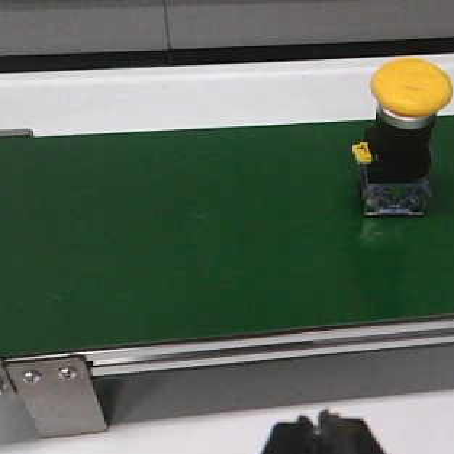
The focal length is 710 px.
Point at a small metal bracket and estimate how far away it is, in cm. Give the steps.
Location: (57, 393)
Edges: (26, 406), (92, 383)
Size in pixels = √((92 - 26)² + (406 - 383)²) = 70 px
Actual size ≈ 3.5 cm
Depth = focal length · actual size / size in pixels = 710 · 3.5 / 70 = 35.5 cm
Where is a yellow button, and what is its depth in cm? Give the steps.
Location: (408, 86)
Edges: (372, 87), (451, 87)
Size in pixels = 451 - 372 = 79 px
Actual size ≈ 3.7 cm
Depth = focal length · actual size / size in pixels = 710 · 3.7 / 79 = 33.3 cm
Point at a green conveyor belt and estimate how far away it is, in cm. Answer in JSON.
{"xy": [76, 242], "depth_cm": 36.0}
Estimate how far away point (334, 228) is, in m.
0.38
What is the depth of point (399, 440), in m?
0.38
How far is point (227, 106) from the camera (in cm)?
54.3
